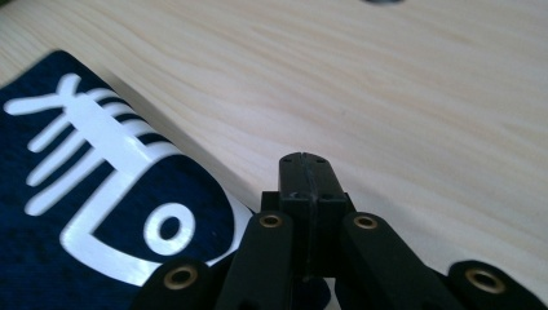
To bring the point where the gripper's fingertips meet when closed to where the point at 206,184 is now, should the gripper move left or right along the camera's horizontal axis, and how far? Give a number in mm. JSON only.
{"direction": "left", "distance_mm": 41}

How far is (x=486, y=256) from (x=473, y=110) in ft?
0.27

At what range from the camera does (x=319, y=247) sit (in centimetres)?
7.8

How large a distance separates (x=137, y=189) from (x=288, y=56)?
0.13 metres

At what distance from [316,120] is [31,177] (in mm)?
155

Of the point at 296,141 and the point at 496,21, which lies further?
the point at 496,21

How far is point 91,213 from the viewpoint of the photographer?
0.13m

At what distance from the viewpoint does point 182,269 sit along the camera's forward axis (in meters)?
0.06

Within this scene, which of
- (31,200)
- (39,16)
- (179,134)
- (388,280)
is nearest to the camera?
(388,280)

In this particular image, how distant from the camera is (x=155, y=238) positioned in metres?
0.12

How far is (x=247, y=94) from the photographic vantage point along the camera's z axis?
0.19 metres

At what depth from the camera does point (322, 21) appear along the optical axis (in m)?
0.21

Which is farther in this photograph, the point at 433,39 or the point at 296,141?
the point at 433,39

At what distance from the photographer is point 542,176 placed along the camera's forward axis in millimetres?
140

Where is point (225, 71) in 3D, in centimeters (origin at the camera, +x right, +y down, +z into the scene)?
(-3.4, -5.9, 19.9)

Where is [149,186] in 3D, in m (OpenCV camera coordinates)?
(-0.059, 0.015, 0.132)

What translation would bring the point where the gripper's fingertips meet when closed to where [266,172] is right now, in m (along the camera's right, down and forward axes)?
(-0.013, 0.004, 0.047)

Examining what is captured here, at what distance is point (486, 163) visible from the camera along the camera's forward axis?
0.15m

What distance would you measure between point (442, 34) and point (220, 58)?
0.16 meters

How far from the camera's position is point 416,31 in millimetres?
195

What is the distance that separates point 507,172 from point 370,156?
6.8 cm

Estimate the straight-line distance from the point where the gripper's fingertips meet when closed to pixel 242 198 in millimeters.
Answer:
52

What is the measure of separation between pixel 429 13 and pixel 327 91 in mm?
103

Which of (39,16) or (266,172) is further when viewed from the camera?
(39,16)

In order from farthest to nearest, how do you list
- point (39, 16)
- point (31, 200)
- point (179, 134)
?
1. point (39, 16)
2. point (179, 134)
3. point (31, 200)

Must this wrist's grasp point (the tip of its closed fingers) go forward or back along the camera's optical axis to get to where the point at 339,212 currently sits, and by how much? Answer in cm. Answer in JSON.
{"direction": "back", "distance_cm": 3.7}

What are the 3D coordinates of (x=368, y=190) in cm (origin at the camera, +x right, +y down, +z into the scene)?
(5.0, 1.9, 14.7)
